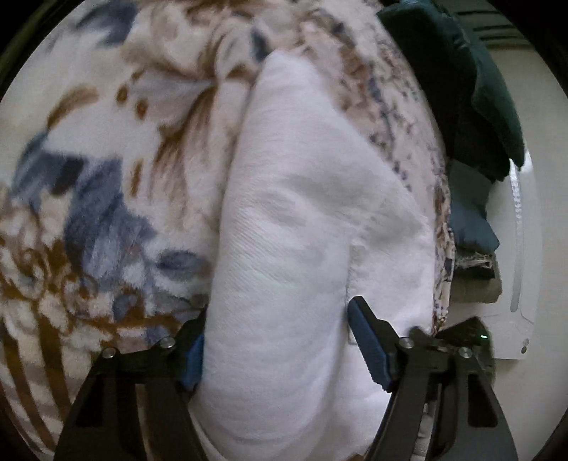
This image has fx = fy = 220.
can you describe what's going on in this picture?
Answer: a black gripper with blue-tipped fingers is reaching in from the bottom edge, around a crumpled white cloth. the cloth is lying on a fuzzy blanket with a brown, cream and blue-grey flower pattern. off to the right there are some dark folded fabrics and a white surface.
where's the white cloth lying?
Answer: on the patterned blanket, between the gripper's fingers
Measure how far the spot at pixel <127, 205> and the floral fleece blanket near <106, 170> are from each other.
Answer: Around 20 millimetres.
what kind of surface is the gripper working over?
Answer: a fuzzy floral blanket
